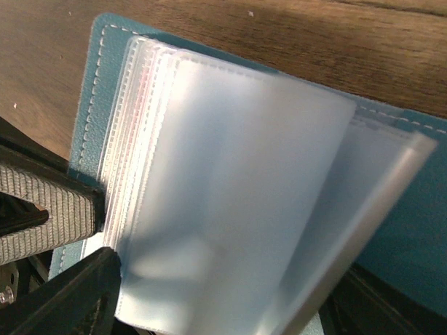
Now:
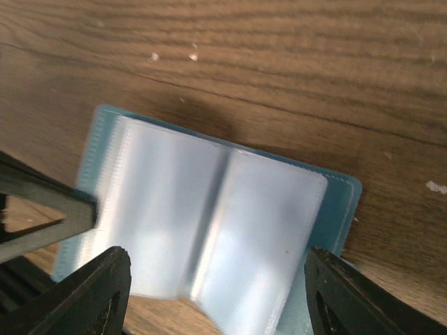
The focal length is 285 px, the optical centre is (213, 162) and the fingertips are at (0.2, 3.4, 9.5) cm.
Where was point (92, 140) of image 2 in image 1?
[87, 82]
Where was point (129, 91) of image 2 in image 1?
[165, 6]
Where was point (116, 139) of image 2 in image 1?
[130, 82]
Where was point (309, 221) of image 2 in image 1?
out of view
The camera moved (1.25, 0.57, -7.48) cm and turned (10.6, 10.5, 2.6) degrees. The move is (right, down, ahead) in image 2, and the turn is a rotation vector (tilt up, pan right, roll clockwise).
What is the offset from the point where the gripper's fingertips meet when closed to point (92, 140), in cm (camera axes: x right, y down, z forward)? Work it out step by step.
Match in image 1: (87, 82)
Lens distortion: small
Corrected for the turn = (87, 82) rotated by (-10.6, -10.5, -2.6) degrees = (21, 139)
Parallax in x = 21 - 92 = -71 px
Pixels from centre = 21 - 213 = -192 px
Depth = (focal length · move right - pixels from centre · move ahead) / parallax = (285 · 1.25 - (-192) · (-7.48)) / (-71) = (356.25 - 1436.16) / (-71) = -1079.91 / (-71) = 15.2 cm
Right of the camera = (x - centre x) · depth / focal length = (92 - 213) · 15.2 / 285 = -6.5 cm
Down from the camera = (y - centre y) · depth / focal length = (140 - 162) · 15.2 / 285 = -1.2 cm
Offset = (right, down, depth) - fingertips = (-6.5, -1.2, 15.2) - (0.2, 3.4, 9.5) = (-6.7, -4.6, 5.7) cm
Would closing now pinch that exact spot? no
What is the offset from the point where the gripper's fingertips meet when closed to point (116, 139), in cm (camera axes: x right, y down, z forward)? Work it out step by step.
Match in image 1: (130, 82)
Lens distortion: small
Corrected for the turn = (130, 82) rotated by (-10.6, -10.5, -2.6) degrees = (71, 138)
Parallax in x = 71 - 116 = -45 px
Pixels from centre = 71 - 213 = -142 px
Depth = (focal length · move right - pixels from centre · move ahead) / parallax = (285 · 1.25 - (-142) · (-7.48)) / (-45) = (356.25 - 1062.16) / (-45) = -705.91 / (-45) = 15.7 cm
Right of the camera = (x - centre x) · depth / focal length = (116 - 213) · 15.7 / 285 = -5.3 cm
Down from the camera = (y - centre y) · depth / focal length = (139 - 162) · 15.7 / 285 = -1.3 cm
Offset = (right, down, depth) - fingertips = (-5.3, -1.3, 15.7) - (0.2, 3.4, 9.5) = (-5.5, -4.7, 6.2) cm
Would closing now pinch that exact spot? no
